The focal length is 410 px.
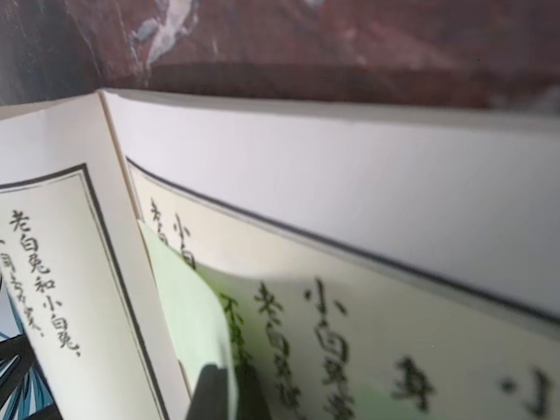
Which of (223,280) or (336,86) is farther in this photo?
(223,280)

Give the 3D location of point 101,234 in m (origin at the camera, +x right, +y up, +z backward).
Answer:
(-0.050, -0.006, -0.112)

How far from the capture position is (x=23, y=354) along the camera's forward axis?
10.33 inches

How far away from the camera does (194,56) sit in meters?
0.080

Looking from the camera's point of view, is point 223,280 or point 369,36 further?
point 223,280

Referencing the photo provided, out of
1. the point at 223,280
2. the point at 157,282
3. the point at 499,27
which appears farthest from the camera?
the point at 157,282

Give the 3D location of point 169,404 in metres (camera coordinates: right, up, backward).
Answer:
(-0.037, -0.058, -0.139)

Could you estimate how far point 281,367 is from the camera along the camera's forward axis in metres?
0.088

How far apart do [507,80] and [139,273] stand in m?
0.105

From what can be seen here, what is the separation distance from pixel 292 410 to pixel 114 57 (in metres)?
0.093

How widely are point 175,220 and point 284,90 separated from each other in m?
0.046

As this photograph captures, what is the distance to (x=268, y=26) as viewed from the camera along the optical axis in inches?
2.44

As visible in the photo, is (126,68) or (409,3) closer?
(409,3)

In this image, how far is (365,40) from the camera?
0.170 ft

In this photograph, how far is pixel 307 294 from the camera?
72mm

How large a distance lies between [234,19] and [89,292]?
3.43 inches

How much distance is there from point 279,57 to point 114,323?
9.5 cm

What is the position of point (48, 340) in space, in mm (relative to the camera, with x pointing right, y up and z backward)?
(-72, -37, -126)

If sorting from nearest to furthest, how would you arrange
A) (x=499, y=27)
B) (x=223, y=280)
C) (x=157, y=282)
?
(x=499, y=27), (x=223, y=280), (x=157, y=282)

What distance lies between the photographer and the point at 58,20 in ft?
0.430

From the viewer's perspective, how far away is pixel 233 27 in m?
0.068

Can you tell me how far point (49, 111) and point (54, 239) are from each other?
0.109ft

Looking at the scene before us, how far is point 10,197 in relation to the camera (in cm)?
10.2
